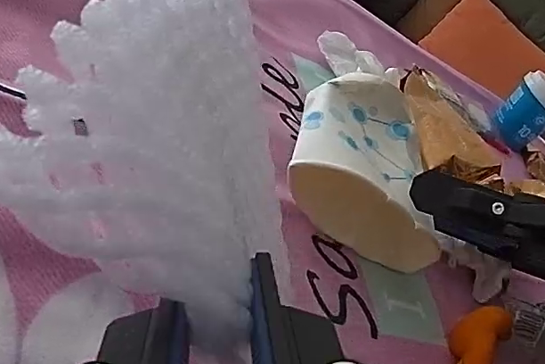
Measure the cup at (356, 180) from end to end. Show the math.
True size ≈ 8.8 cm
Edges: (336, 78), (373, 261)
Size in pixels = √((373 − 336)² + (261 − 78)²) = 187 px
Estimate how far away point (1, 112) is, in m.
0.172
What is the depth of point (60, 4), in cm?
23.1
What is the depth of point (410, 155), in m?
0.262
